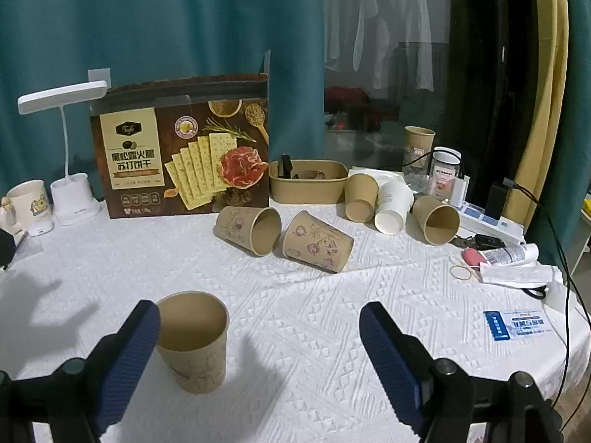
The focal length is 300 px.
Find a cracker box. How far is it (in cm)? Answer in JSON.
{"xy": [182, 148], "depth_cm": 52.3}
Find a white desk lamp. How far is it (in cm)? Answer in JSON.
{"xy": [74, 196], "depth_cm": 57.6}
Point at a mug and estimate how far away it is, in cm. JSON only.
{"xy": [28, 200], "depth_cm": 51.4}
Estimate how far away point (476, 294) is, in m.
0.347
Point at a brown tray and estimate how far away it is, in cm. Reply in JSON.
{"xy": [308, 182], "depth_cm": 58.8}
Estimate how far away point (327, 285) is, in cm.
40.2
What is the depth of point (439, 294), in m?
0.360
